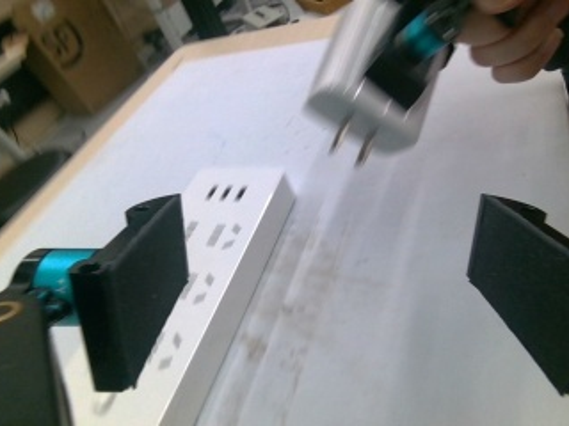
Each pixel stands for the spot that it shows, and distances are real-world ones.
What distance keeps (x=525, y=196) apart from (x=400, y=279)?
0.100 m

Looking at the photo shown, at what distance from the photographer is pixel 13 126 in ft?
8.374

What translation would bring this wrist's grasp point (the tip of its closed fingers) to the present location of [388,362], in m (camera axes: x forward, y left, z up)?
(0.093, -0.044, -0.074)

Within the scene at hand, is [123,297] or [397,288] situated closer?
[123,297]

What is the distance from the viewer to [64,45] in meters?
2.530

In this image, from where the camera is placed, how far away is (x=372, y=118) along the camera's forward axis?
15.2 cm

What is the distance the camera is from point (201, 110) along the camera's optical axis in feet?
1.576

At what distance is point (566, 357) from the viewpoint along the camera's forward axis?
0.071m

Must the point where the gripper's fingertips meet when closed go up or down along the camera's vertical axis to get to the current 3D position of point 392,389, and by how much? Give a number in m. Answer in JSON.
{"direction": "down", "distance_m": 0.084}

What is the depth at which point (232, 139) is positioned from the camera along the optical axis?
0.413 m

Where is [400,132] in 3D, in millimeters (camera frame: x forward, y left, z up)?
(154, -47, 33)

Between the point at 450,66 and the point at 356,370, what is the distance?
303 millimetres

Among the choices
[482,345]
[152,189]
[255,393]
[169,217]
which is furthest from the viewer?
[152,189]

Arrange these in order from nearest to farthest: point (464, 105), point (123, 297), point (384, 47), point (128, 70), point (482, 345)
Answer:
point (123, 297) < point (384, 47) < point (482, 345) < point (464, 105) < point (128, 70)

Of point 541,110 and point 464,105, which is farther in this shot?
point 464,105

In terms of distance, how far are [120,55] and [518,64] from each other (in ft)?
10.283

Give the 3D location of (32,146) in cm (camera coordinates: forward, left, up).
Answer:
(258.8, 167.1, 44.3)

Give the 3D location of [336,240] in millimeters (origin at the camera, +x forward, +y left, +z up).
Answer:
(274, -37, -20)

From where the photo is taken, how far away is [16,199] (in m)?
1.045

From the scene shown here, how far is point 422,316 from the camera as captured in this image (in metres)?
0.217

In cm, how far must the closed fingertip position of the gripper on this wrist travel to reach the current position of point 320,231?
17.2

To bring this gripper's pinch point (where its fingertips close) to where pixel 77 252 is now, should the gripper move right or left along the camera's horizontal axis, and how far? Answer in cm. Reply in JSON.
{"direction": "left", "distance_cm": 5.7}

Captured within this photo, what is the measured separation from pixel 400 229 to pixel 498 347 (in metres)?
0.094

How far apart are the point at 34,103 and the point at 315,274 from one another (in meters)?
3.052

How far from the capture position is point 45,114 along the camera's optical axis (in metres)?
2.704

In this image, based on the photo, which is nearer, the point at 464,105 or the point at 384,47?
the point at 384,47

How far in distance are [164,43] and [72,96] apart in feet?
2.605
